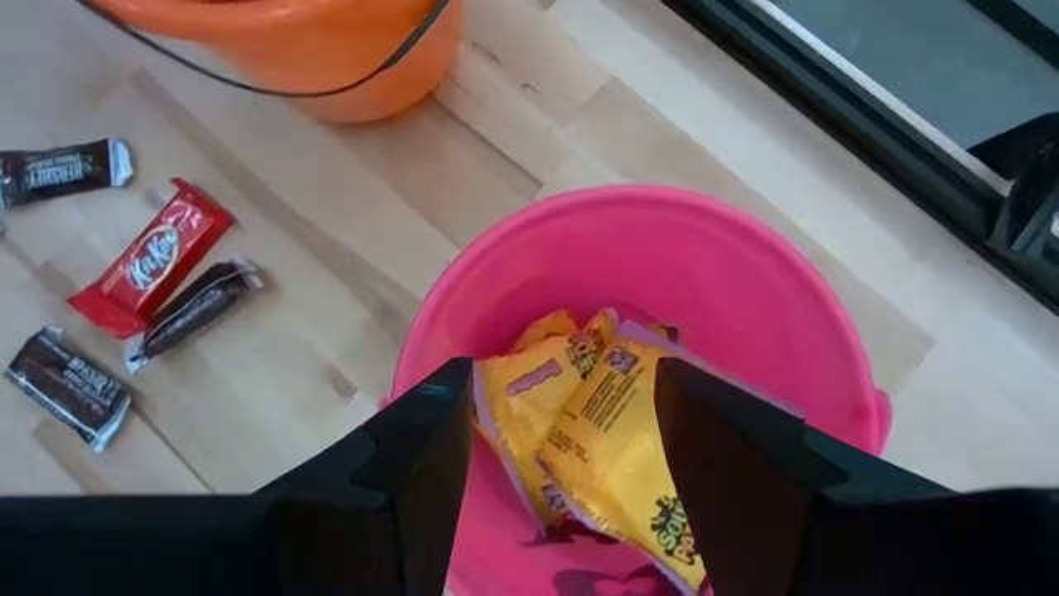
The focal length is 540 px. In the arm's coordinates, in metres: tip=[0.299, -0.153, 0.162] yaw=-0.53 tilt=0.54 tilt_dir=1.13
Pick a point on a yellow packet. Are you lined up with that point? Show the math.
Yellow packet: pixel (601, 456)
Spot straight below the gripper: (568, 391)
Gap right in the picture ≈ 0.012 m
Gap up in the picture ≈ -0.024 m
Picture right, in the arm's axes = (cos(yaw), sin(yaw)) = (cos(-0.53), sin(-0.53)) = (0.863, -0.506)
Picture up, in the arm's axes = (-sin(yaw), cos(yaw)) = (0.506, 0.863)
Move = gap right * picture right + gap up * picture up = 0.012 * (0.863, -0.506) + (-0.024) * (0.506, 0.863) = (-0.002, -0.027) m
Target = tip + move = (0.299, -0.153) + (-0.002, -0.027) = (0.297, -0.180) m
Length of the move = sqrt((-0.002)^2 + (-0.027)^2) = 0.027 m
Lined up (within 0.02 m)? 0.027 >= 0.02, so no
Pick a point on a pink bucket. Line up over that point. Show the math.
Pink bucket: pixel (649, 250)
Spot straight below the gripper: (568, 391)
Gap right in the picture ≈ 0.030 m
Gap up in the picture ≈ 0.051 m
Picture right, in the arm's axes = (cos(yaw), sin(yaw)) = (cos(-0.53), sin(-0.53)) = (0.863, -0.506)
Picture up, in the arm's axes = (-sin(yaw), cos(yaw)) = (0.506, 0.863)
Move = gap right * picture right + gap up * picture up = 0.030 * (0.863, -0.506) + 0.051 * (0.506, 0.863) = (0.052, 0.029) m
Target = tip + move = (0.299, -0.153) + (0.052, 0.029) = (0.351, -0.124) m
Length of the move = sqrt(0.052^2 + 0.029^2) = 0.060 m
Lined up already (within 0.02 m)? 0.060 >= 0.02, so no
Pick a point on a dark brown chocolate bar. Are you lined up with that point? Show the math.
Dark brown chocolate bar: pixel (68, 383)
Spot straight below the gripper: (568, 391)
Gap right in the picture ≈ -0.252 m
Gap up in the picture ≈ 0.003 m
Picture right, in the arm's axes = (cos(yaw), sin(yaw)) = (cos(-0.53), sin(-0.53)) = (0.863, -0.506)
Picture up, in the arm's axes = (-sin(yaw), cos(yaw)) = (0.506, 0.863)
Move = gap right * picture right + gap up * picture up = -0.252 * (0.863, -0.506) + 0.003 * (0.506, 0.863) = (-0.216, 0.130) m
Target = tip + move = (0.299, -0.153) + (-0.216, 0.130) = (0.083, -0.023) m
Length of the move = sqrt((-0.216)^2 + 0.130^2) = 0.252 m
Lined up (within 0.02 m)? 0.252 >= 0.02, so no
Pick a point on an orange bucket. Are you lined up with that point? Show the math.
Orange bucket: pixel (354, 57)
Spot straight below the gripper: (568, 391)
Gap right in the picture ≈ -0.077 m
Gap up in the picture ≈ 0.119 m
Picture right, in the arm's axes = (cos(yaw), sin(yaw)) = (cos(-0.53), sin(-0.53)) = (0.863, -0.506)
Picture up, in the arm's axes = (-sin(yaw), cos(yaw)) = (0.506, 0.863)
Move = gap right * picture right + gap up * picture up = -0.077 * (0.863, -0.506) + 0.119 * (0.506, 0.863) = (-0.006, 0.142) m
Target = tip + move = (0.299, -0.153) + (-0.006, 0.142) = (0.293, -0.011) m
Length of the move = sqrt((-0.006)^2 + 0.142^2) = 0.142 m
Lined up (within 0.02 m)? 0.142 >= 0.02, so no
